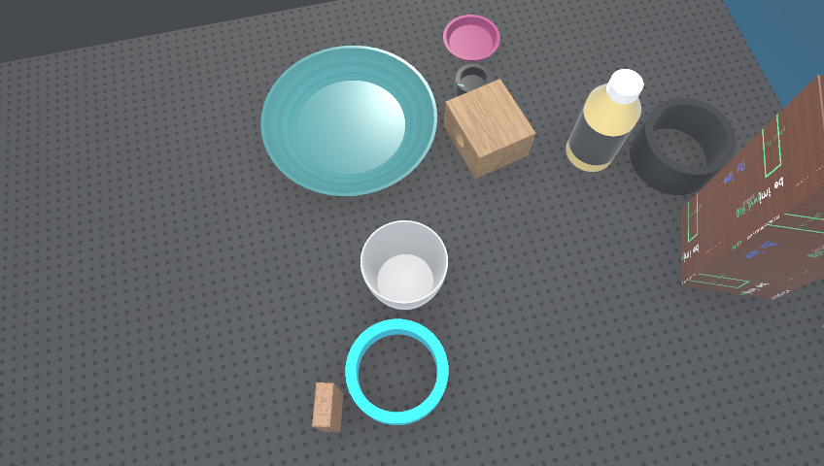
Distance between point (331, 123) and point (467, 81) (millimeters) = 166
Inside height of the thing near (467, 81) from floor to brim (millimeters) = 14
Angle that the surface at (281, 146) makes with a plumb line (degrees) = 61
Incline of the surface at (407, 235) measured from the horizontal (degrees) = 81
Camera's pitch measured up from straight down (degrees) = 22
